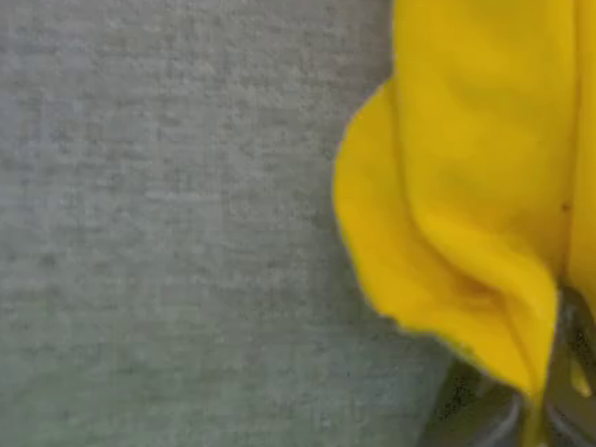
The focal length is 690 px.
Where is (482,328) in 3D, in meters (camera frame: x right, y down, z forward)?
(0.022, 0.013, 0.081)

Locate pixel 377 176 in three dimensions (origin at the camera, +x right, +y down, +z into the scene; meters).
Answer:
(0.010, -0.006, 0.090)

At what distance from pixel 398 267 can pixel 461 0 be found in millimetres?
35

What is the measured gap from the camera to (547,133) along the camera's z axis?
0.277 ft

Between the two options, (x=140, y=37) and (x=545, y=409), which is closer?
(x=545, y=409)

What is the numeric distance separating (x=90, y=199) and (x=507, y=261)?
0.168 ft

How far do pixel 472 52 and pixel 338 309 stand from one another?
0.037 meters

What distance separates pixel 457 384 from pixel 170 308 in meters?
0.036

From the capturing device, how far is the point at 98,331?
0.293 ft

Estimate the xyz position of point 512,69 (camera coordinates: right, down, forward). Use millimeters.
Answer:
(27, -20, 85)

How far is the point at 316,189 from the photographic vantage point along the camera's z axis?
0.092 metres

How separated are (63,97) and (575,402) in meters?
0.072

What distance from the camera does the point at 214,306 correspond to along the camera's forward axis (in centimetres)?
8.9

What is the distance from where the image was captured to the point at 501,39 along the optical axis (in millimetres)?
85

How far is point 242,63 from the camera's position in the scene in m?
0.095

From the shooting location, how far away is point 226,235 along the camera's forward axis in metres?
0.091

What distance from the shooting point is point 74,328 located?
8.9 cm

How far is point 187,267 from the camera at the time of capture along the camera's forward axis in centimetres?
9.0
